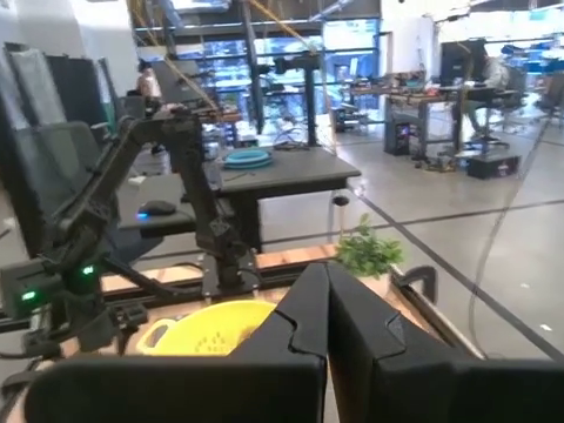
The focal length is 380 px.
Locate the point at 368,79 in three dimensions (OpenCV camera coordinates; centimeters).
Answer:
(127.6, -194.6, 557.6)

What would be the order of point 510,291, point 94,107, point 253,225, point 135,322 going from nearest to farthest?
1. point 135,322
2. point 253,225
3. point 510,291
4. point 94,107

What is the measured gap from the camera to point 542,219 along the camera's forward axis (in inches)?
119.78

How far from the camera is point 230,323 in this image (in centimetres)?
43.9

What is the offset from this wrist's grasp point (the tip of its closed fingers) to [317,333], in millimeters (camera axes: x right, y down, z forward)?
(-8, 2, -41)

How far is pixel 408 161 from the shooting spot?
499.8 centimetres

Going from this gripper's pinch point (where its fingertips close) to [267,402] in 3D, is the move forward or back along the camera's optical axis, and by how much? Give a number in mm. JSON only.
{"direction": "back", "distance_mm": 74}

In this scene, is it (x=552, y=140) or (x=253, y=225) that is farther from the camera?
(x=552, y=140)

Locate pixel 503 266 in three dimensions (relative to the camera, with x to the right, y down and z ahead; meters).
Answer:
(1.457, 0.359, 2.441)

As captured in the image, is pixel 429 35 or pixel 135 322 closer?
pixel 135 322

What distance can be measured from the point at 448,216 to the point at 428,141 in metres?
1.95

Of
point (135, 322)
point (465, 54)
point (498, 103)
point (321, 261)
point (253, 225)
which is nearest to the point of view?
point (135, 322)

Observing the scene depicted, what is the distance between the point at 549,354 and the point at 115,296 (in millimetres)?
1866

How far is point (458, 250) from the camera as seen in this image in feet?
8.78

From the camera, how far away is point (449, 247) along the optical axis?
274.5cm

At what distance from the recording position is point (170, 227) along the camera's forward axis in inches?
45.67

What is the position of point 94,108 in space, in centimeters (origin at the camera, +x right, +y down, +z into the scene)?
(-250.3, -137.5, 516.7)

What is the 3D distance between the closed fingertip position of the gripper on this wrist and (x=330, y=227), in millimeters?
3189

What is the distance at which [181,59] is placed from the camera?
5.12 m

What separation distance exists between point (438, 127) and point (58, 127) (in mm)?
4529

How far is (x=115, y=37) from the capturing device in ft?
16.98

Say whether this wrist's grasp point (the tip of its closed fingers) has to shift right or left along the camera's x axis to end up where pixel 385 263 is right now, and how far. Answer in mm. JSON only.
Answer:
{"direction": "right", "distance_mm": 189}

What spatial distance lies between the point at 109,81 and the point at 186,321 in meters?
5.66

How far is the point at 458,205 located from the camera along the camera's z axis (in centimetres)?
346.9

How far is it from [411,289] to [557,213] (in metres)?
3.09

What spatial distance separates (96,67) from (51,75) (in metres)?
0.64

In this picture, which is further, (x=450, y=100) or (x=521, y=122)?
(x=521, y=122)
